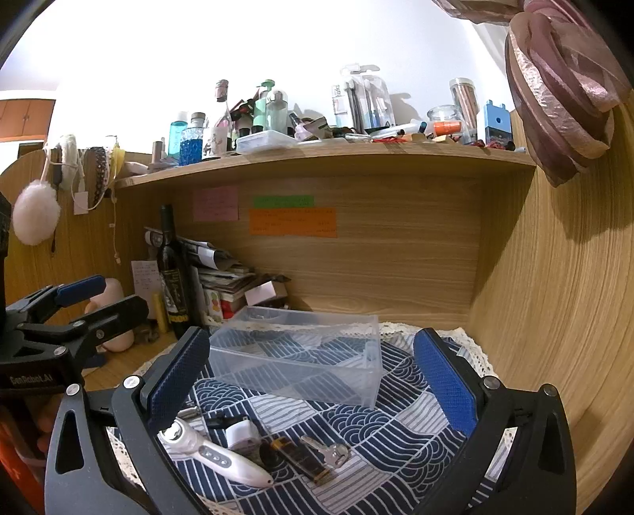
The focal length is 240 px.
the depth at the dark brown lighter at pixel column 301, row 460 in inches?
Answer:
8.3 inches
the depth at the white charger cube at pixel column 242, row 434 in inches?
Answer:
8.5 inches
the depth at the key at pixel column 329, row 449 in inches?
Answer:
8.8 inches
